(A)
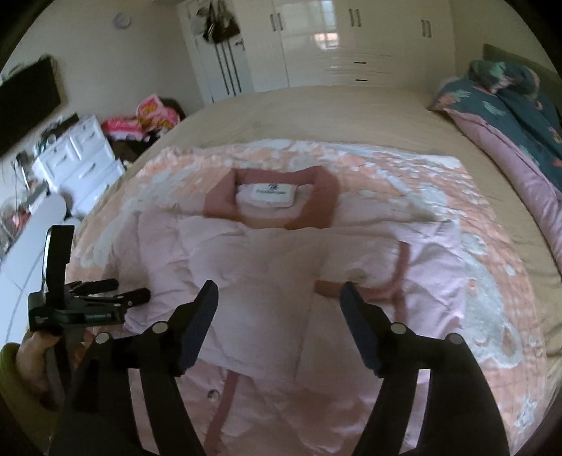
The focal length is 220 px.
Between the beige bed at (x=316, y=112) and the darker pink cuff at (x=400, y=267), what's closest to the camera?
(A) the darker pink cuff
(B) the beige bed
A
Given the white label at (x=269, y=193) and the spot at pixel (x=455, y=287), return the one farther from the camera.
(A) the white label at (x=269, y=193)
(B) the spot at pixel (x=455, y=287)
A
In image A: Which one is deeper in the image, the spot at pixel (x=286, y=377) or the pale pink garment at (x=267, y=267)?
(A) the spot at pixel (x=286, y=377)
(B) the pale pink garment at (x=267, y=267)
B
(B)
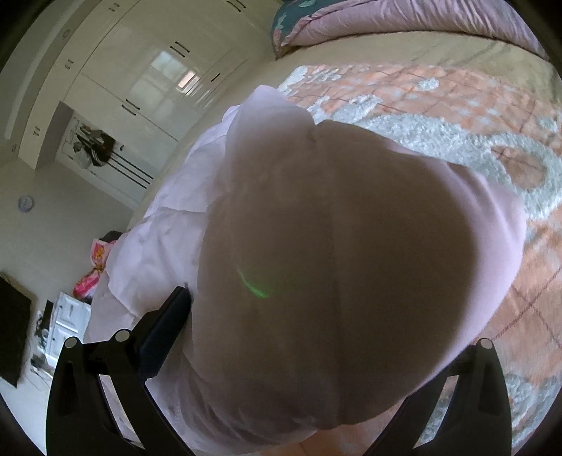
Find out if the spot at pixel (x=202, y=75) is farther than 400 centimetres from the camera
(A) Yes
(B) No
B
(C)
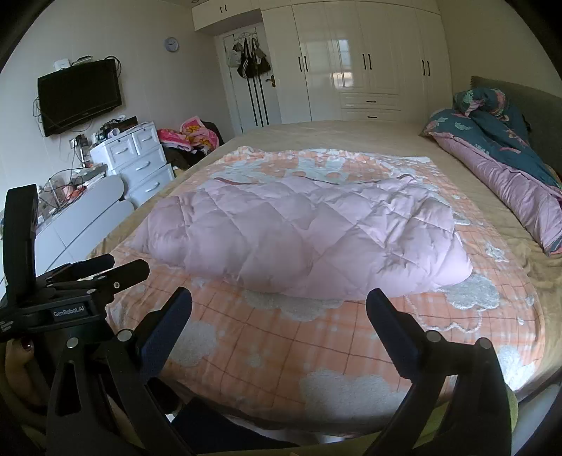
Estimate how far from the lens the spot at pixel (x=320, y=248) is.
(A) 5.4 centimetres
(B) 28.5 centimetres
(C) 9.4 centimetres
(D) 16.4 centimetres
B
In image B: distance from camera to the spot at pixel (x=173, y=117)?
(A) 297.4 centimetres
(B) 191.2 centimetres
B
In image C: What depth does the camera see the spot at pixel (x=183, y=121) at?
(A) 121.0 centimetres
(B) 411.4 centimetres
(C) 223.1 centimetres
C
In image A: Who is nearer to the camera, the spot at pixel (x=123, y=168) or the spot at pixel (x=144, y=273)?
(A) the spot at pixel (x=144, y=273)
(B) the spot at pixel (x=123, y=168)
A
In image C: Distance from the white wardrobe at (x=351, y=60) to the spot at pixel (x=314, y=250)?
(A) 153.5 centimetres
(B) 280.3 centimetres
B
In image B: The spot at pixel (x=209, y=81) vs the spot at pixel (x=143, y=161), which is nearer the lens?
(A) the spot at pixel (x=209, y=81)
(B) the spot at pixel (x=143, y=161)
A
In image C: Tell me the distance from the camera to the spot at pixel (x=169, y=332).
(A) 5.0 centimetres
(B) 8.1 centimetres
B
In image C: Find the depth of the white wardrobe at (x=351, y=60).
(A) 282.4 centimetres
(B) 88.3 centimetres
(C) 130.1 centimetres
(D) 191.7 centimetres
D
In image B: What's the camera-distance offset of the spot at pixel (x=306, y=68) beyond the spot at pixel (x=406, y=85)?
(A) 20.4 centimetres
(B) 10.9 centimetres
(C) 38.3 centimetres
A
